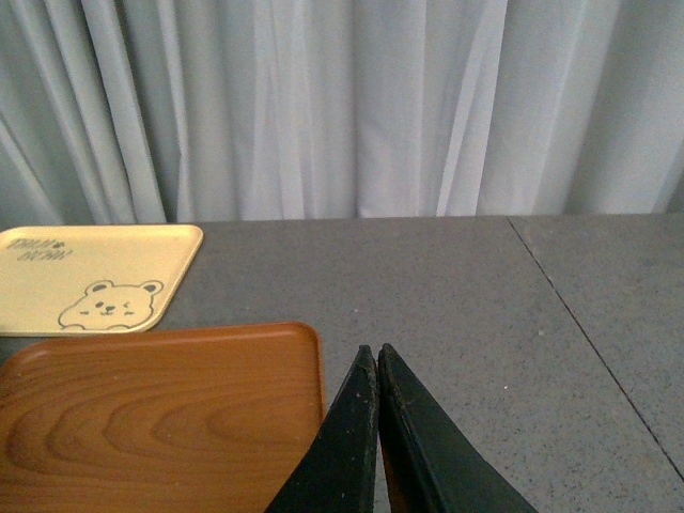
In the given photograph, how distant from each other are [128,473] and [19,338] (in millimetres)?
238

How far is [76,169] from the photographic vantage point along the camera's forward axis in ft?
2.012

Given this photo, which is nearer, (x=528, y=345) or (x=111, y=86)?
(x=528, y=345)

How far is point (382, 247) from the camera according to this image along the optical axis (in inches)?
23.72

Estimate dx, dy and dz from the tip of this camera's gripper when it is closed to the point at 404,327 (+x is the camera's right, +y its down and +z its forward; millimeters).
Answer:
(60, 49, 361)

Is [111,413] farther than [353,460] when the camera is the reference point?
Yes

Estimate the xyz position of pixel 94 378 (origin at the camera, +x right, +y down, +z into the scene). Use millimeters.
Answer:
(-237, 112, 403)

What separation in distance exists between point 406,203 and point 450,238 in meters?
0.086

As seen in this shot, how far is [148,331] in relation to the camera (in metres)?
0.440

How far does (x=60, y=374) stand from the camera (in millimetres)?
409

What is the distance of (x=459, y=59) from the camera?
0.516m

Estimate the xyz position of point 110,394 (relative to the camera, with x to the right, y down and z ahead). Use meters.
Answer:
(-0.212, 0.123, 0.387)

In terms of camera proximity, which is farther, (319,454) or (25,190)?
(25,190)

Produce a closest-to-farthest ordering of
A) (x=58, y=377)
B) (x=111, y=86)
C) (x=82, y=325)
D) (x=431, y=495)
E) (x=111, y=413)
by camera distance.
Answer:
(x=431, y=495) → (x=111, y=413) → (x=58, y=377) → (x=82, y=325) → (x=111, y=86)

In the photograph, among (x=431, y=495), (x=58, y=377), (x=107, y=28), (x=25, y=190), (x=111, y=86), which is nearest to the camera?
(x=431, y=495)

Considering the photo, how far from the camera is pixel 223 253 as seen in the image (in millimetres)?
593

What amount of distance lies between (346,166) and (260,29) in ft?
0.714

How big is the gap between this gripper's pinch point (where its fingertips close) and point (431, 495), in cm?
4.2

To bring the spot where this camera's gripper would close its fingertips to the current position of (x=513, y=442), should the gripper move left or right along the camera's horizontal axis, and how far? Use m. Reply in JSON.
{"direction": "right", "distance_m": 0.132}

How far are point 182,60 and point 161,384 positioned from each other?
1.309 ft

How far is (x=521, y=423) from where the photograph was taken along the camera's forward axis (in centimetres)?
36.0

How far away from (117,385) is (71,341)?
8.7 centimetres

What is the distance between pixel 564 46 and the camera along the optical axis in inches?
20.08

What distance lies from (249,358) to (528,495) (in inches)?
10.48

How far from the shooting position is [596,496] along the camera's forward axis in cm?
30.8

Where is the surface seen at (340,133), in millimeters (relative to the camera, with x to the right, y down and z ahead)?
(-3, -184, 610)

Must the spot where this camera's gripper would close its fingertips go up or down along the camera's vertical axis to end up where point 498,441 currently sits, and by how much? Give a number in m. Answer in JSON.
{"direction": "down", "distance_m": 0.125}
